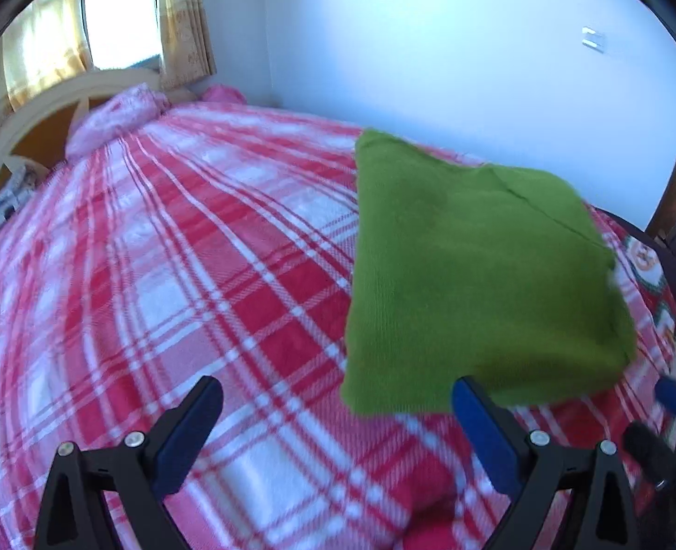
Depth estimate for the point at 466,227, please.
(A) 19.3 cm
(B) 10.6 cm
(C) 35.0 cm
(A) 19.3 cm
What distance is the point at 188,261 from the camera at?
(A) 46.0 cm
(B) 24.6 cm
(C) 7.0 cm
(D) 13.1 cm
(B) 24.6 cm
For this image, determine the depth of the folded green knit garment located at 473,283.
(A) 4.8 cm
(B) 2.6 cm
(C) 8.7 cm
(D) 15.7 cm
(D) 15.7 cm
the point at 454,491 further than 6 cm from cam
(A) No
(B) Yes
(B) Yes
How far does the camera sit from the point at 448,126?
(A) 118.7 cm
(B) 76.8 cm
(A) 118.7 cm
